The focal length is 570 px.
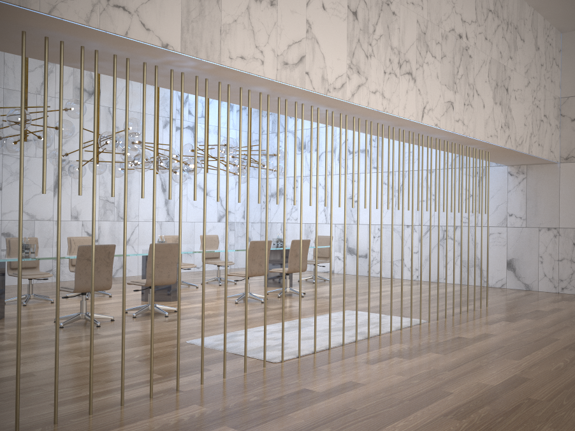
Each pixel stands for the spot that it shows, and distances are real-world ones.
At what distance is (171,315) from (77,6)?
200 inches

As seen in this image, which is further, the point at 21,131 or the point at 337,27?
the point at 337,27

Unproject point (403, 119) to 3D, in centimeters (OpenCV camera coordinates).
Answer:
(133, -110, 647)

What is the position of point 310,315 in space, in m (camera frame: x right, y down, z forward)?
(0.32, 1.39, 7.84)

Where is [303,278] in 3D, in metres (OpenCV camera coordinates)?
(0.34, 1.38, 12.25)

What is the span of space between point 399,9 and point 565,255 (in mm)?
6715

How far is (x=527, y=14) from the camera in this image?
368 inches

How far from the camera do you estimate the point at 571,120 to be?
418 inches

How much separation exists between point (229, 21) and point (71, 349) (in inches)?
140

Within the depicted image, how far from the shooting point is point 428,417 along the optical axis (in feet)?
12.5

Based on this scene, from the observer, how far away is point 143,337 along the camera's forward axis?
6.31 metres

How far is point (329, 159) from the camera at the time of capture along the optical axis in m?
14.5

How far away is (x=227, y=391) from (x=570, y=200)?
28.6 feet

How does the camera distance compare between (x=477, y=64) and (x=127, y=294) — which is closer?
(x=477, y=64)

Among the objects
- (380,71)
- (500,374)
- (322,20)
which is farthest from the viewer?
(380,71)

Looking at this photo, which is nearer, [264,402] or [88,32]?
[88,32]

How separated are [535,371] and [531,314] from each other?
347cm

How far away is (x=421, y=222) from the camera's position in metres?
7.23

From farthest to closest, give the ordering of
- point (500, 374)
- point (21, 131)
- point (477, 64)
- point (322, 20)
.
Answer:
point (477, 64), point (322, 20), point (500, 374), point (21, 131)

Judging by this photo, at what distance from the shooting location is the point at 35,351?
560 cm

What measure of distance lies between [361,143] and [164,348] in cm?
914

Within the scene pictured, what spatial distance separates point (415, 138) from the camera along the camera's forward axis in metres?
7.94

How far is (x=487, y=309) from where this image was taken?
8588mm
